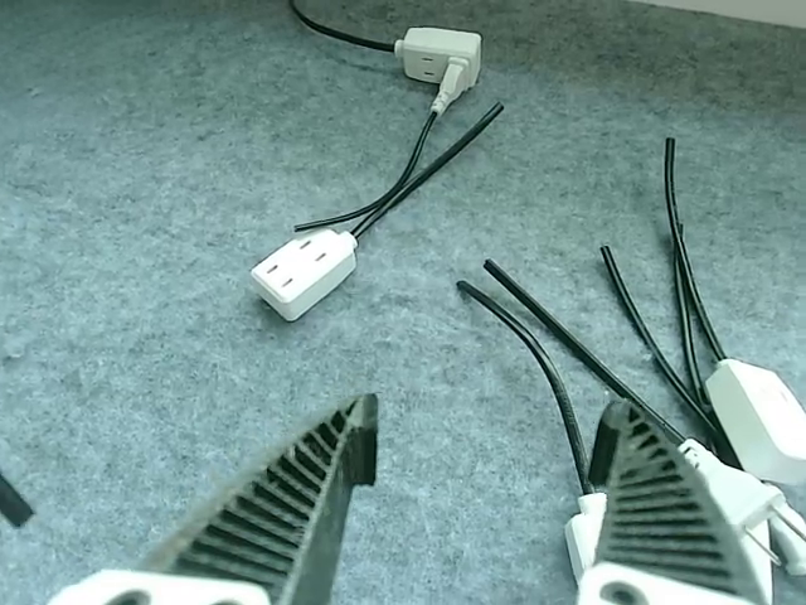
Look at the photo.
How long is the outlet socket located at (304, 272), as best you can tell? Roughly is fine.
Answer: Approximately 6 cm
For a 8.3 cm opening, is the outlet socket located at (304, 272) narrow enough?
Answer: Yes
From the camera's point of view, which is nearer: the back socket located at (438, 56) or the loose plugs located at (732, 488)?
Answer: The loose plugs
